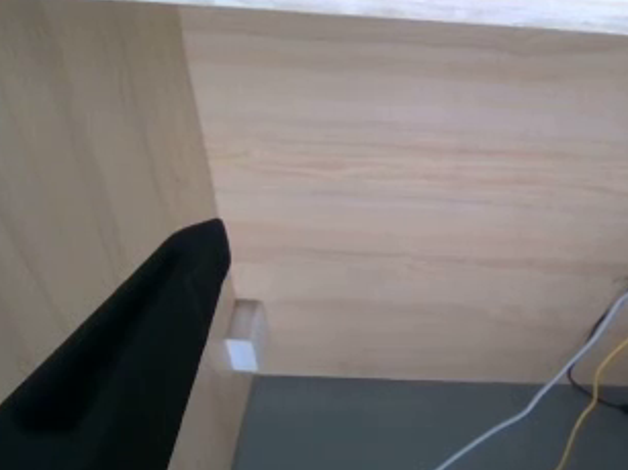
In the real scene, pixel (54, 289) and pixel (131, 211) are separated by 0.153 m, point to point.
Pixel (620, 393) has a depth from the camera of 1.203 m.
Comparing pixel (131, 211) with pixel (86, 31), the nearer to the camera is pixel (86, 31).
